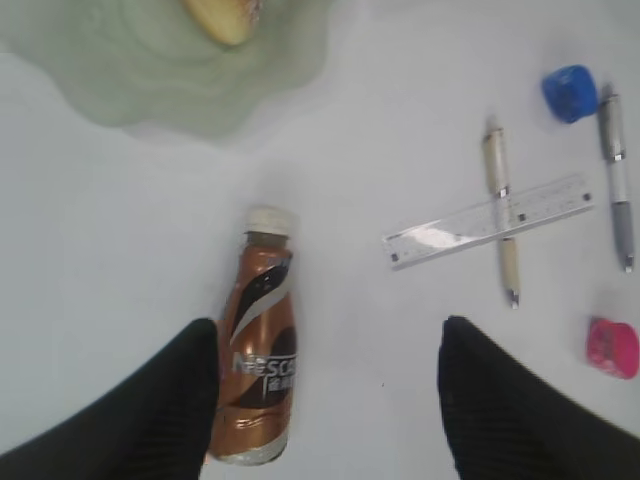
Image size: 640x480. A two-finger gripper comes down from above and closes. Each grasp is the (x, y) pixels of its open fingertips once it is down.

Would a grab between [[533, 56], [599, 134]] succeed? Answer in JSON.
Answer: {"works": true}

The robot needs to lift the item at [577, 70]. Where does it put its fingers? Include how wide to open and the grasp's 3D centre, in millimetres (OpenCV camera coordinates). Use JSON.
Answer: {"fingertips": [[536, 55], [594, 136]], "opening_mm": 77, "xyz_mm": [187, -97, 380]}

